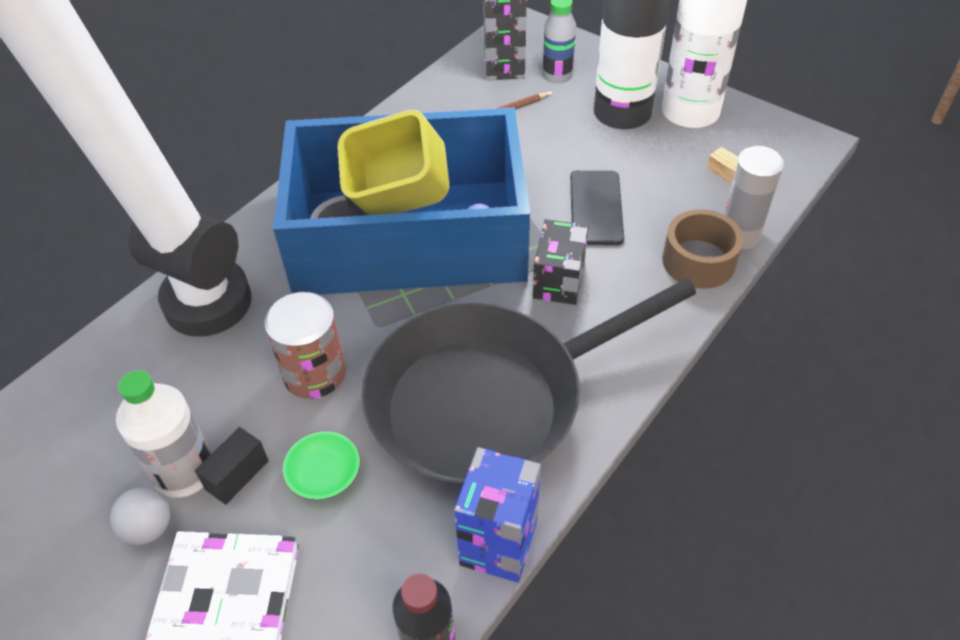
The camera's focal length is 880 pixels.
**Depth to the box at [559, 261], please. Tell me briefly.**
That's 1054 millimeters.

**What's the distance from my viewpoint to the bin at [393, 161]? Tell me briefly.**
The bin at [393, 161] sits about 1095 millimeters away.

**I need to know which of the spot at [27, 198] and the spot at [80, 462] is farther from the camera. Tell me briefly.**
The spot at [27, 198] sits farther back.

